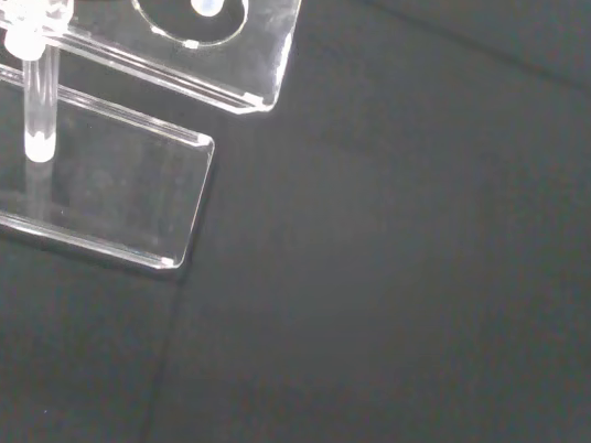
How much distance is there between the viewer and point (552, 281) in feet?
1.699

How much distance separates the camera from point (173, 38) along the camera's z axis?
9.63 inches

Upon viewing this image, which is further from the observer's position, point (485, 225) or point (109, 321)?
point (485, 225)

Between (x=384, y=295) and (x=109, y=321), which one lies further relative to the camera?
(x=384, y=295)

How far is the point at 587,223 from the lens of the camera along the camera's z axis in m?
0.553

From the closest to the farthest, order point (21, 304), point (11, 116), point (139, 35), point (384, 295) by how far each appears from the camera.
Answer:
point (139, 35) < point (21, 304) < point (11, 116) < point (384, 295)

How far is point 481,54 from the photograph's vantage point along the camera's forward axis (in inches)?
22.74

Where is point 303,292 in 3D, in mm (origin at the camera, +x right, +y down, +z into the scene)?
(5, 47, 439)

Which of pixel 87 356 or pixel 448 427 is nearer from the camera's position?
pixel 87 356

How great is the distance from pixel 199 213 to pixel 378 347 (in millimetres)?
147

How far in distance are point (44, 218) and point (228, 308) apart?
12.0cm

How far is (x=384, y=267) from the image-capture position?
46.8 centimetres

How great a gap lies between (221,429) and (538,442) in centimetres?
22.3

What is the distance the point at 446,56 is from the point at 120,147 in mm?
286

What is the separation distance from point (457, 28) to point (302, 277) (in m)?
0.278

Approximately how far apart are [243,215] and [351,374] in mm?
124

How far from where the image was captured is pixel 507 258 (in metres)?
0.510

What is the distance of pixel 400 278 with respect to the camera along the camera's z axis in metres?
0.470

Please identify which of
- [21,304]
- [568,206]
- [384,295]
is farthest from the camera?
[568,206]

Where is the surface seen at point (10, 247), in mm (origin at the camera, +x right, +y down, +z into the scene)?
(-161, 15, 385)

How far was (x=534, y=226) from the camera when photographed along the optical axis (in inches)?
20.88

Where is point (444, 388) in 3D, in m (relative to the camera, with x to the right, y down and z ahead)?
(0.100, 0.112, 0.452)

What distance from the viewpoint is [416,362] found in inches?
17.76
